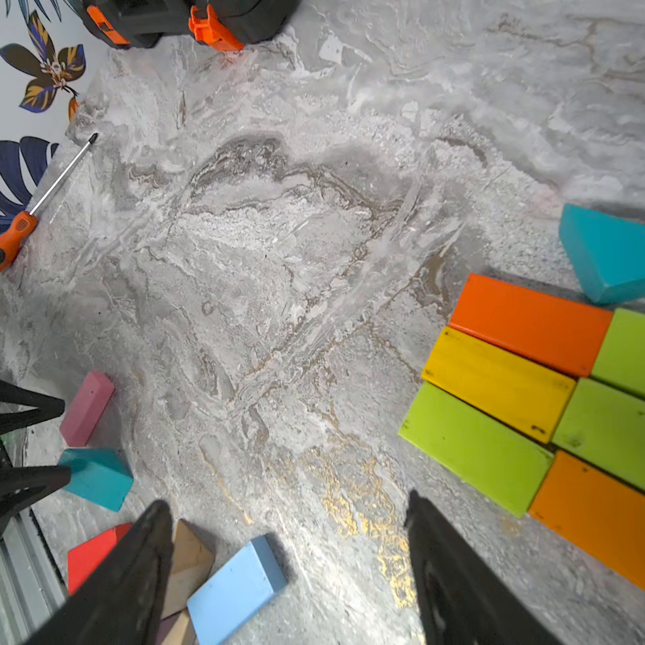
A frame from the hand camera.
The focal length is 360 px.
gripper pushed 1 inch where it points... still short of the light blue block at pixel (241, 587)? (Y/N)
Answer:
Y
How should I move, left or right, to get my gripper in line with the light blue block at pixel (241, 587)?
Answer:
left
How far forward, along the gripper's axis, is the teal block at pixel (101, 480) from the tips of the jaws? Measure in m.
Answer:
approximately 0.137 meters
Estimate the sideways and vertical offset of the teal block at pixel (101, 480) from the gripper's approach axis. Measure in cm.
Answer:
15.2 centimeters left / 14.8 centimeters down
